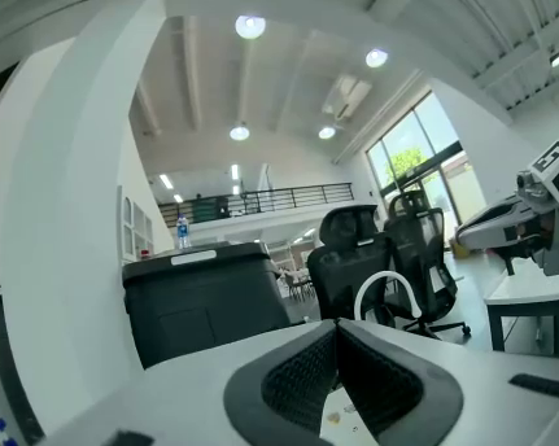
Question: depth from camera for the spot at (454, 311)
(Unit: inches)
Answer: 52.4 in

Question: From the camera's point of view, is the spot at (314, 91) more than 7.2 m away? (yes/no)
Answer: No

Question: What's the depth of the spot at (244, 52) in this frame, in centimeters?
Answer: 387.4 cm

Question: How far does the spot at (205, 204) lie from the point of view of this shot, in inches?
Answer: 233.9 in

